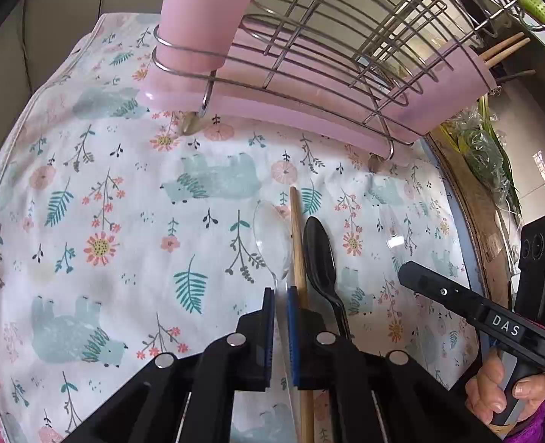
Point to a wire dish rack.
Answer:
[321,47]

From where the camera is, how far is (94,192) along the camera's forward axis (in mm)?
111

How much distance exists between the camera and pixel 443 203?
0.261 meters

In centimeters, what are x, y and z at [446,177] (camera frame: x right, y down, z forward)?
(30.0, -8.1, 31.7)

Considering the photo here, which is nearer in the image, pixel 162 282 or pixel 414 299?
pixel 162 282

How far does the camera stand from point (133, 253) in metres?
0.111

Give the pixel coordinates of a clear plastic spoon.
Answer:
(270, 240)

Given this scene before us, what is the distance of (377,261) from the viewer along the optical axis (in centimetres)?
17.8

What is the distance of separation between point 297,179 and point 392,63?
476 mm

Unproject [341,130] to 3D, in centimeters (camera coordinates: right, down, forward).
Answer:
(5.6, -7.6, 17.7)

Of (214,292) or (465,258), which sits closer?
(214,292)

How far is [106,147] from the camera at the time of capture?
0.124 meters

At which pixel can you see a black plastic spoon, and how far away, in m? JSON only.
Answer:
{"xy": [321, 259], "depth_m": 0.143}

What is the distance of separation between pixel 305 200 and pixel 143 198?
0.363 ft

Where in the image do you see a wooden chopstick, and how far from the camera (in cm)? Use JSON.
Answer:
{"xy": [297, 251], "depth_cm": 14.1}

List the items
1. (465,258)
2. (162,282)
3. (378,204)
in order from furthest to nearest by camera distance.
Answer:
1. (465,258)
2. (378,204)
3. (162,282)

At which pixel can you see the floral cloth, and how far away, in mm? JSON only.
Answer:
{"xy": [113, 213], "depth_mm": 113}

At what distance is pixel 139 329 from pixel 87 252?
52mm

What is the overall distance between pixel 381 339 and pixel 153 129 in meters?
0.232

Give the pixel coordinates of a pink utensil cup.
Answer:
[203, 20]

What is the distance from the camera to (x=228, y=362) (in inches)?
2.57

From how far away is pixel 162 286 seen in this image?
11.1 cm

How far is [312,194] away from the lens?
0.572 ft
